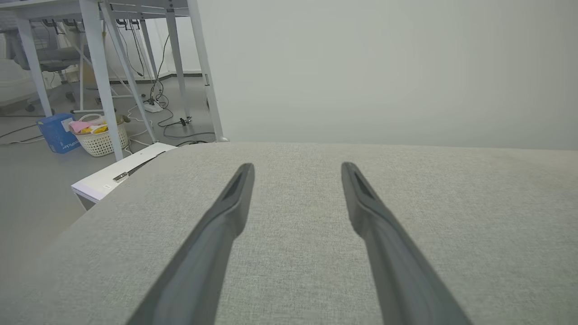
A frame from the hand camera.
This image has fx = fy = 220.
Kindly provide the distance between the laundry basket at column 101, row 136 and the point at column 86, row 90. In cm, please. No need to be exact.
149

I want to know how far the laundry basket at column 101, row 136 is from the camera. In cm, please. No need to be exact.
118

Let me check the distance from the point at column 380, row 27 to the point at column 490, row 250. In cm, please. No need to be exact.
51

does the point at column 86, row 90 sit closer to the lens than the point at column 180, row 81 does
no

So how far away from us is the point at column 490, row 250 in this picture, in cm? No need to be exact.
22

